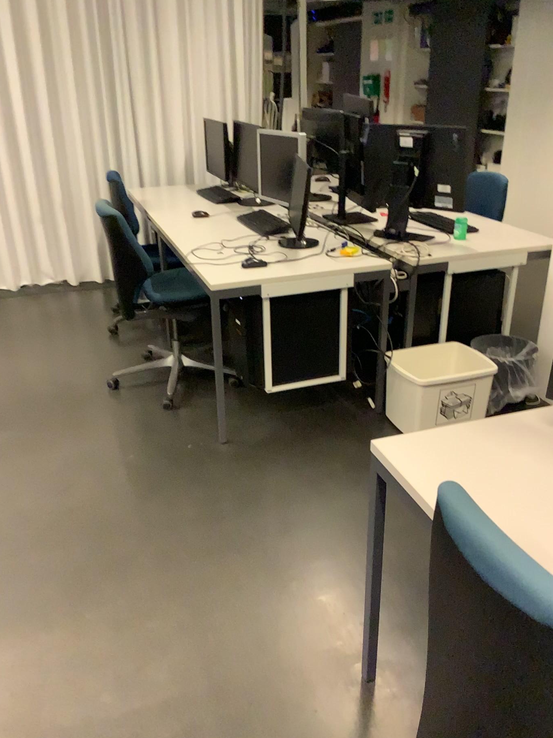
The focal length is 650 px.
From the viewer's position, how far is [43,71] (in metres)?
4.35

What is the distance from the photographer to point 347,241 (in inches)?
120

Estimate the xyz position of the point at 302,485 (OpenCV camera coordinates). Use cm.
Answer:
(10, 46, 255)

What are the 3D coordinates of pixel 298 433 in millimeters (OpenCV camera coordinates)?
(100, 288, 2904)

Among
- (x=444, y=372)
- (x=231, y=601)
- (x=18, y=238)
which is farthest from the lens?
(x=18, y=238)

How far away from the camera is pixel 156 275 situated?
3.11m

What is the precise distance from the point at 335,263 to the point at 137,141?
262 centimetres

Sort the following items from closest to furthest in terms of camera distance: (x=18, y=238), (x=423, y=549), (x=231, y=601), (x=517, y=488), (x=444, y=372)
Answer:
(x=517, y=488)
(x=231, y=601)
(x=423, y=549)
(x=444, y=372)
(x=18, y=238)

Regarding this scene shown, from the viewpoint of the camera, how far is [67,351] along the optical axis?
12.4 ft

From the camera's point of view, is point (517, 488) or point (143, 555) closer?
point (517, 488)

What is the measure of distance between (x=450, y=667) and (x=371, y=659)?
2.46 feet

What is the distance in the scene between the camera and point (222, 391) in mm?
3190

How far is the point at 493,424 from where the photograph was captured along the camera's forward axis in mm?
1518

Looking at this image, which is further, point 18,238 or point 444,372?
point 18,238

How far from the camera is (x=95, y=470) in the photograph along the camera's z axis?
2.66m

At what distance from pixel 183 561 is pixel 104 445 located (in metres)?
0.86

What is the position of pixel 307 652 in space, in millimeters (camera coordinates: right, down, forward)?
(87, 789, 1819)

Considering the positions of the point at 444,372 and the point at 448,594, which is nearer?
the point at 448,594

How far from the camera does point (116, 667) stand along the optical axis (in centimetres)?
178

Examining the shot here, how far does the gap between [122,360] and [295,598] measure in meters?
2.03

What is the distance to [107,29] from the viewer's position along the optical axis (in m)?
4.34

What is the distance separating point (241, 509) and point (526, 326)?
5.64 ft

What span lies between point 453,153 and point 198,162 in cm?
204
